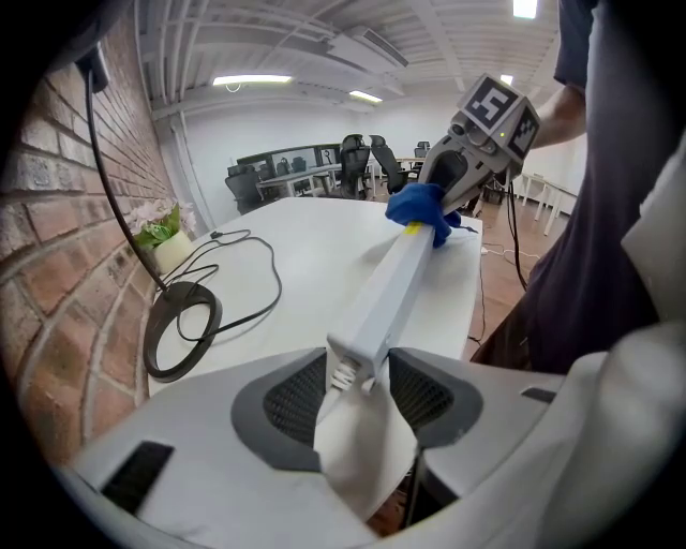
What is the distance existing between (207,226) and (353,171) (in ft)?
9.91

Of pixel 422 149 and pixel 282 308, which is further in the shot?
pixel 422 149

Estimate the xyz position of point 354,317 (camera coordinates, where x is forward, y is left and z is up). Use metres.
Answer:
(0.112, 0.002, -0.035)

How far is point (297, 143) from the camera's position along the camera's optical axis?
3340 millimetres

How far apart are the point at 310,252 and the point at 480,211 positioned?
10.620 feet

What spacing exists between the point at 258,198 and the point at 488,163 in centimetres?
323.2

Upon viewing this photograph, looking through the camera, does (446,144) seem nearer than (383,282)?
No

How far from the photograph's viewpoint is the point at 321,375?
9.3cm

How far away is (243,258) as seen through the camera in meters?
0.29

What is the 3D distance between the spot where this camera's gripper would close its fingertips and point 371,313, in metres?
0.02

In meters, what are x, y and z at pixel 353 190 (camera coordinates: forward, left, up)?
(1.859, 0.040, 0.947)

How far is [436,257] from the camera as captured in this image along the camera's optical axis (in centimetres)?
22.2

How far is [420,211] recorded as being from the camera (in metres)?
0.18

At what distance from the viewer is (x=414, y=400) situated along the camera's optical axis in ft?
0.24

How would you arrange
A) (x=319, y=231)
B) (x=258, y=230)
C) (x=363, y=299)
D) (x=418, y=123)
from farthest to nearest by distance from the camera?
(x=418, y=123) → (x=258, y=230) → (x=319, y=231) → (x=363, y=299)

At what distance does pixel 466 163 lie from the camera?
0.16m

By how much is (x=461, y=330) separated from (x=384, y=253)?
0.501 ft

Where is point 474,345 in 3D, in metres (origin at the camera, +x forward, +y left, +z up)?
(0.765, -0.682, -0.452)

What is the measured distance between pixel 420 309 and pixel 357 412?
0.359 feet

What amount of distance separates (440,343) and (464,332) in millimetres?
28

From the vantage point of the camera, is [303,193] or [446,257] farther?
[303,193]

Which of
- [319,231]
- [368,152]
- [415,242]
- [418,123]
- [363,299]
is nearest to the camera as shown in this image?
[363,299]

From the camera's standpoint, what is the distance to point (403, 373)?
0.282 feet

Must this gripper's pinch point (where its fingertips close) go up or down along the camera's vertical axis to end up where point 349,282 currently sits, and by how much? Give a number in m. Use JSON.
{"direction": "up", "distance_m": 0.035}

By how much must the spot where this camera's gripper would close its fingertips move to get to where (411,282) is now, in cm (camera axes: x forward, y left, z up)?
(2.1, -3.7, 4.1)

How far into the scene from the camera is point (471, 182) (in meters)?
0.16

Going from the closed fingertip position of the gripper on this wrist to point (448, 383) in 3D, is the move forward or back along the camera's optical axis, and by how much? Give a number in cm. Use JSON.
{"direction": "back", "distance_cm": 5.3}
